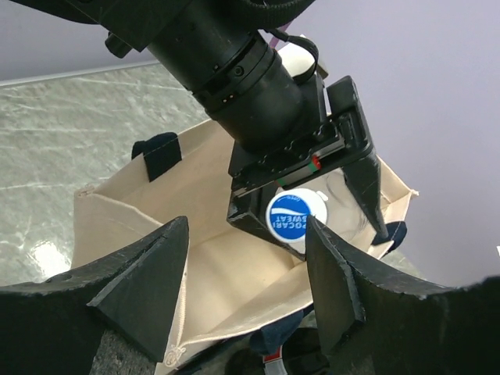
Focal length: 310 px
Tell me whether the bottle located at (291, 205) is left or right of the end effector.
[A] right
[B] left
[A]
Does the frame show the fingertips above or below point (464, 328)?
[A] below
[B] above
[B]
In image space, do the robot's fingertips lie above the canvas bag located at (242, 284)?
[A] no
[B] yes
[B]
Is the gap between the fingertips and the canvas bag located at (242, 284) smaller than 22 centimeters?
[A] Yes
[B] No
[B]
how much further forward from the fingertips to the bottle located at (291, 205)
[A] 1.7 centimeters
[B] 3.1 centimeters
[A]
